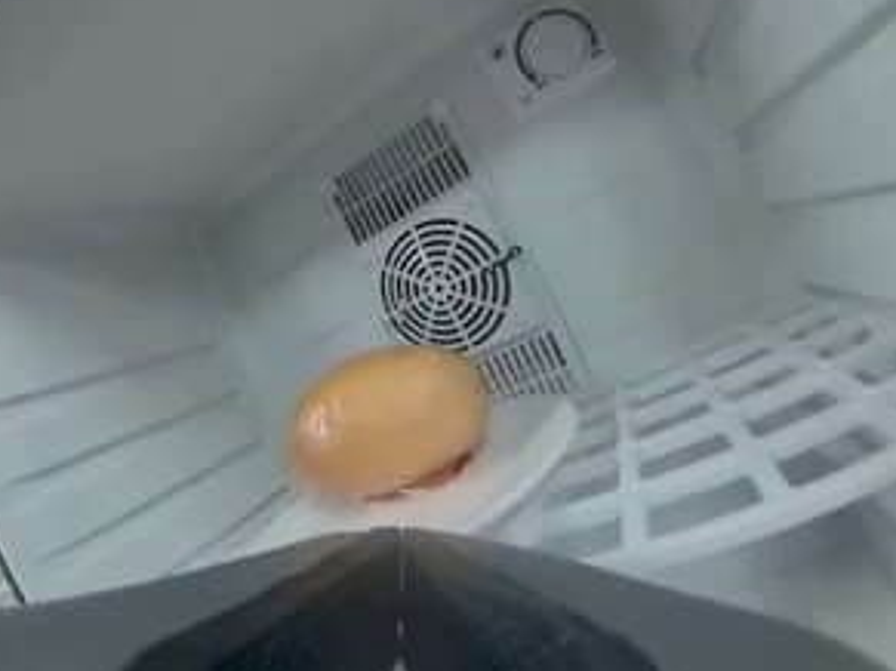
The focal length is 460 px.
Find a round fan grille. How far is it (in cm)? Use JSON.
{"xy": [441, 281], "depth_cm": 27.8}
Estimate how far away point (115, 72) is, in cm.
17.1
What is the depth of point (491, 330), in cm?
27.0
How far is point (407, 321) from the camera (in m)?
0.29
